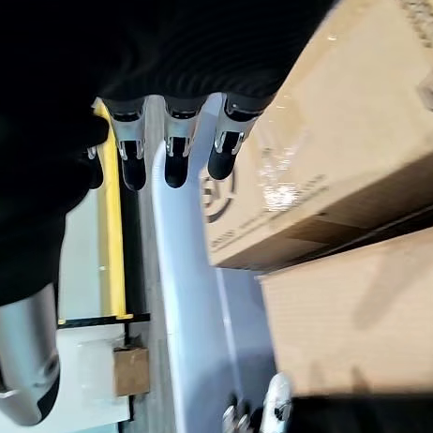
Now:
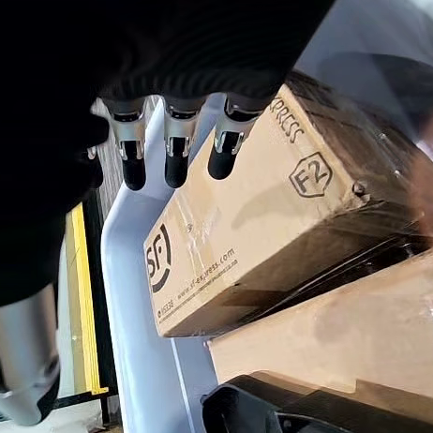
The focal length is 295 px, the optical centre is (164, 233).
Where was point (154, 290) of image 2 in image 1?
[209, 220]
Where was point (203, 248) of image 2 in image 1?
[283, 175]
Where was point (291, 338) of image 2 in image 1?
[368, 272]
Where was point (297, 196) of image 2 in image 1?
[424, 111]
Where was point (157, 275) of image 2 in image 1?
[216, 205]
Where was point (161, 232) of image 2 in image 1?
hidden
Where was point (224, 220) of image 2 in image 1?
[316, 143]
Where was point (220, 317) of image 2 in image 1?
[282, 250]
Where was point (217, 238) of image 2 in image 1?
[303, 164]
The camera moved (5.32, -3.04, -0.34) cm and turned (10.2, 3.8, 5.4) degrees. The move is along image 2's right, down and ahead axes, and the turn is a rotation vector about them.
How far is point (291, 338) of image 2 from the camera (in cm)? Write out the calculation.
Match in image 1: (368, 272)
Lens distortion: small
Corrected for the turn = (368, 272) rotated by (-10.2, -3.8, -5.4) degrees = (352, 306)
Shift in x = 352 − 291 = 61 px
Pixels from centre = 352 − 164 = 188 px
Depth = (focal length × move right − pixels from centre × move ahead) ÷ shift = (295 × 5.32 − 188 × (-0.34)) ÷ 61 = (1569.4 − (-63.92)) ÷ 61 = 1633.32 ÷ 61 = 26.8 cm
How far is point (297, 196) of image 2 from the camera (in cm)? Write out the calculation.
Match in image 1: (424, 111)
Lens distortion: small
Corrected for the turn = (424, 111) rotated by (-10.2, -3.8, -5.4) degrees = (369, 153)
Shift in x = 369 − 297 = 72 px
Pixels from centre = 369 − 164 = 205 px
Depth = (focal length × move right − pixels from centre × move ahead) ÷ shift = (295 × 5.32 − 205 × (-0.34)) ÷ 72 = (1569.4 − (-69.7)) ÷ 72 = 1639.1 ÷ 72 = 22.8 cm
